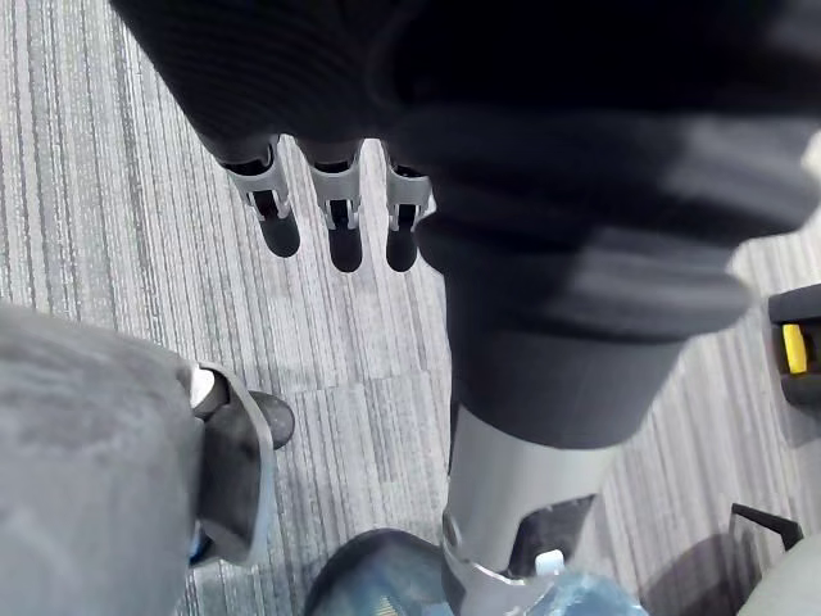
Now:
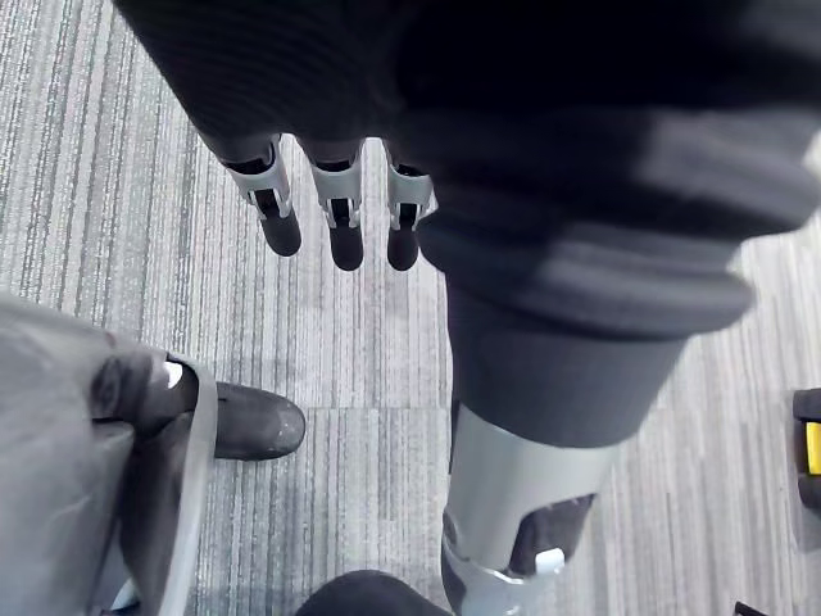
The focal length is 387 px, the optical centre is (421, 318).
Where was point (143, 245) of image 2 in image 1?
[101, 265]
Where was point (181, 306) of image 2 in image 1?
[153, 317]
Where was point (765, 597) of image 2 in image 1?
[760, 495]
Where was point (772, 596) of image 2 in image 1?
[767, 493]
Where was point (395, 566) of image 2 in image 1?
[402, 521]
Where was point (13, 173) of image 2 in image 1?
out of view
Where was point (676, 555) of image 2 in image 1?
[668, 468]
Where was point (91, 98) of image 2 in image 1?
[20, 127]
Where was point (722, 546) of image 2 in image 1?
[712, 454]
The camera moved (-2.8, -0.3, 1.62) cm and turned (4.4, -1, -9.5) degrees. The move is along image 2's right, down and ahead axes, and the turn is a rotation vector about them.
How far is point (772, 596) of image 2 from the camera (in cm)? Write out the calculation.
Same point in image 1: (767, 493)
Lens distortion: too large to triangulate
Depth by eye ≈ 79.0 cm
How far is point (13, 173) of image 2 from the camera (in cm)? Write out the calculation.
Same point in image 1: out of view, so can't triangulate
Depth by eye ≈ 32.9 cm
